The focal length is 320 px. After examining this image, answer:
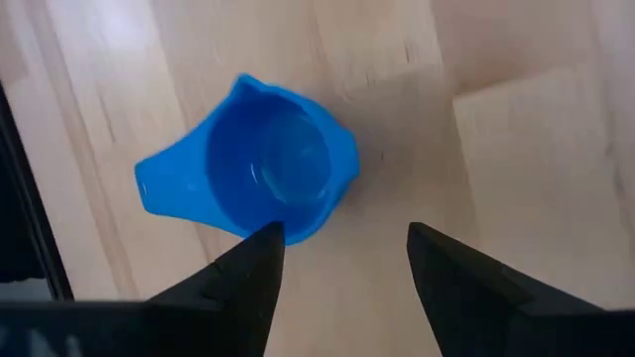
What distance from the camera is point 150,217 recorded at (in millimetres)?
204

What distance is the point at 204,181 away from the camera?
132mm

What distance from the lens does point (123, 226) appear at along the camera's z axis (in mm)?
216

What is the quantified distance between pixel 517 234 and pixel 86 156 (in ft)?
0.844

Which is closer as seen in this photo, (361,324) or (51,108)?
(361,324)

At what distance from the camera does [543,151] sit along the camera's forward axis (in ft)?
0.366

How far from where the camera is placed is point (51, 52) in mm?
218

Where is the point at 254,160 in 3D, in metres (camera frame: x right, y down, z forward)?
(-0.029, -0.009, 0.147)

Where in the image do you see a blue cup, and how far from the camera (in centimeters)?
[268,170], 15.0 centimeters

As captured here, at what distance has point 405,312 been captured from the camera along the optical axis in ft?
0.469

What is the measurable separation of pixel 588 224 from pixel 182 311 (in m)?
0.131

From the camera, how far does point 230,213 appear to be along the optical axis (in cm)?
13.1

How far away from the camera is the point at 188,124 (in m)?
0.177

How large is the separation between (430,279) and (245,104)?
0.305 feet

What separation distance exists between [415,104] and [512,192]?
4.9 cm

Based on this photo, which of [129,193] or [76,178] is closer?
[129,193]

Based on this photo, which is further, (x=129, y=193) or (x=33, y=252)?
(x=33, y=252)

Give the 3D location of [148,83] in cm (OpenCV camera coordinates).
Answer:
(-9.7, -5.5, 18.5)
